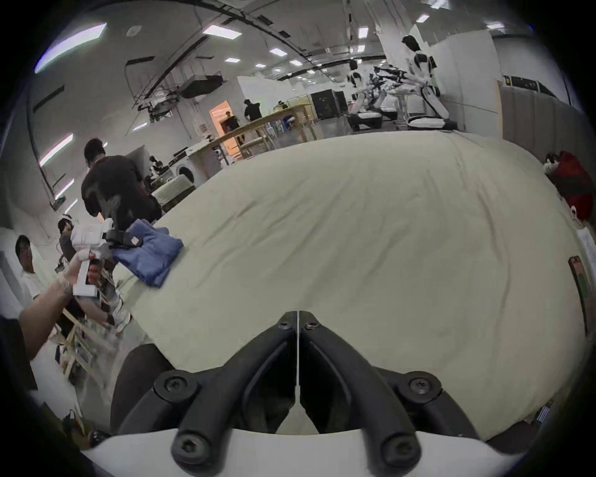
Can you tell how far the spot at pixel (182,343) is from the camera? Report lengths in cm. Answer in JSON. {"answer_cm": 19.1}
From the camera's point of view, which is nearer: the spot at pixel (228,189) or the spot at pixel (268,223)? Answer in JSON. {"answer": "spot at pixel (268,223)"}
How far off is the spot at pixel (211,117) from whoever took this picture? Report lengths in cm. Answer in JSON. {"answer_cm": 578.6}
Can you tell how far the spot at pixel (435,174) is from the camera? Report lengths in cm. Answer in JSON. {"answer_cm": 32.5}
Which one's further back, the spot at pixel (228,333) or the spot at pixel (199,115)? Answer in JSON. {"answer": "spot at pixel (199,115)"}
